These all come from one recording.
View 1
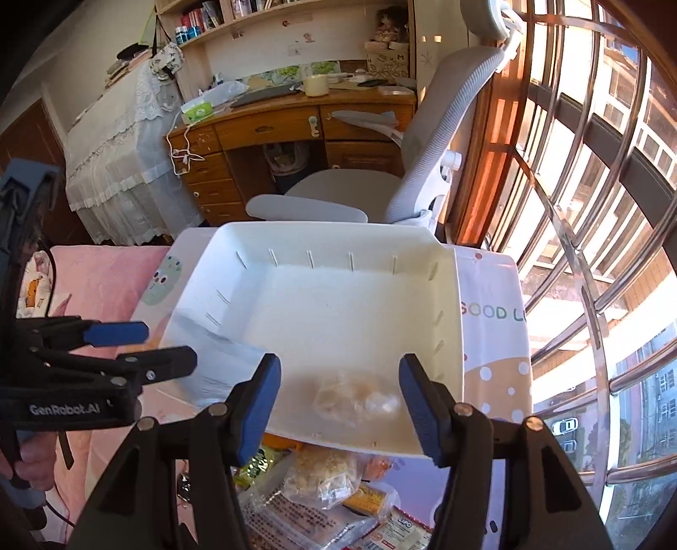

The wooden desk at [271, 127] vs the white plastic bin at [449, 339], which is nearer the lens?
The white plastic bin
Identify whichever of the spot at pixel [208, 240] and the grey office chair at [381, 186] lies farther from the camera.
The grey office chair at [381, 186]
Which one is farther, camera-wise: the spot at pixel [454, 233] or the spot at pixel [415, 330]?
The spot at pixel [454, 233]
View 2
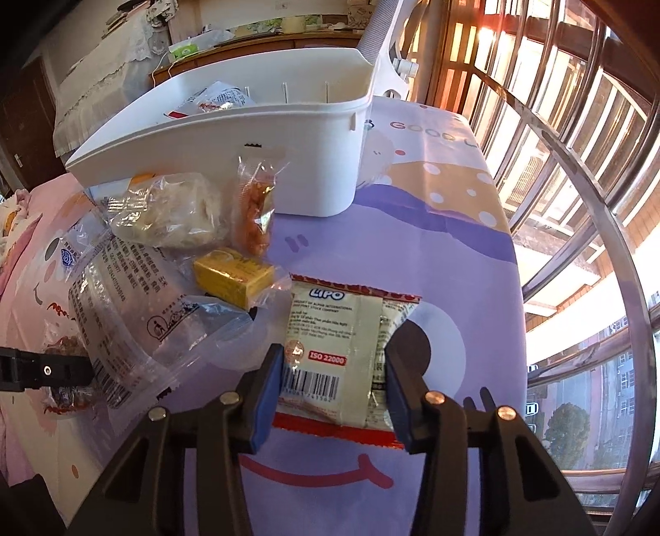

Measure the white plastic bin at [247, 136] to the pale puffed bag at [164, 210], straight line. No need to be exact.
6 cm
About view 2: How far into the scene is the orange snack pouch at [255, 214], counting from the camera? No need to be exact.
13 cm
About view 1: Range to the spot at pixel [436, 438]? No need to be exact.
7 cm
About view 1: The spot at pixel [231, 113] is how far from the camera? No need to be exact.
82 cm
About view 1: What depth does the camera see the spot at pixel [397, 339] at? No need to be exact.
31 cm
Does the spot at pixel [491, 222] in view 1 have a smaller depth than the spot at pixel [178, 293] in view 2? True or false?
False
